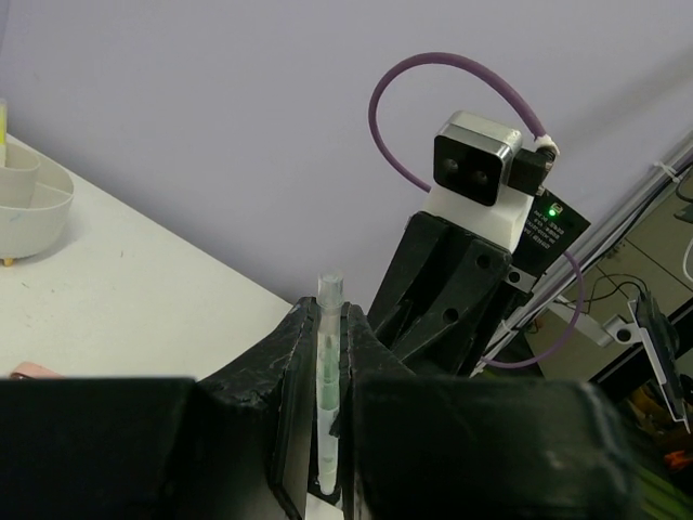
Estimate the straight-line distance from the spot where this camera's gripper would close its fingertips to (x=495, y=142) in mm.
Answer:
131

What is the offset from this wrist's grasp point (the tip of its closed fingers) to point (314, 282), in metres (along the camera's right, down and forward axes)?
(-0.056, 0.019, 0.675)

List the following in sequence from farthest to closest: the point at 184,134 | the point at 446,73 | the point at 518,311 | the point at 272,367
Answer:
1. the point at 518,311
2. the point at 184,134
3. the point at 446,73
4. the point at 272,367

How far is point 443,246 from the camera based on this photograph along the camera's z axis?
243 mm

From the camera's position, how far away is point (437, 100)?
0.66m

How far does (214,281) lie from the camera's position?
0.73 metres

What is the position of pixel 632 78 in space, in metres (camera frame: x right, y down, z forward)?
(0.420, -0.272, 0.617)

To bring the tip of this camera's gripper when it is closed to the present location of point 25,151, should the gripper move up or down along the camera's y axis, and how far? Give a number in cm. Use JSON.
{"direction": "up", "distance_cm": 16.0}

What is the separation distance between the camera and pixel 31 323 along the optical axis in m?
0.48

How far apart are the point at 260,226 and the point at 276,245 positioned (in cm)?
4.6

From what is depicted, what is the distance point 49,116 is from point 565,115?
34.21 inches

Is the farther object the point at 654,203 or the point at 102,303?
the point at 654,203

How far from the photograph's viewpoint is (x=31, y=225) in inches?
19.66

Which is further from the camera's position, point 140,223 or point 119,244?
point 140,223

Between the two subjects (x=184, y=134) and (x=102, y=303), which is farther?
(x=184, y=134)

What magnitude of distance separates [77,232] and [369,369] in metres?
0.69

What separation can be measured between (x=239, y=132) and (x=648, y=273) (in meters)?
3.60

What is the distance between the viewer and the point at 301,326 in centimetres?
11.5

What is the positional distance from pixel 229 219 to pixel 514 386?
2.605 ft

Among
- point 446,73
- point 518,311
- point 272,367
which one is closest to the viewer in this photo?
point 272,367

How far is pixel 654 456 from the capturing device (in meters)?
3.50

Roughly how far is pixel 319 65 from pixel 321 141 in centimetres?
11.6

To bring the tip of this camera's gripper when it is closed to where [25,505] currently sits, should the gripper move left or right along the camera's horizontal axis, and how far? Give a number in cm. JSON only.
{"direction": "left", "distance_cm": 1.6}

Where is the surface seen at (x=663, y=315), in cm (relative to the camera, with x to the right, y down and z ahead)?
(60.3, 9.9, 80.1)

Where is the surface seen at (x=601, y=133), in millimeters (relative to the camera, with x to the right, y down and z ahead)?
(396, -202, 654)

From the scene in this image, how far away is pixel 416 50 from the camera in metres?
0.64

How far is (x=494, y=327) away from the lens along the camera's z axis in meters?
0.25
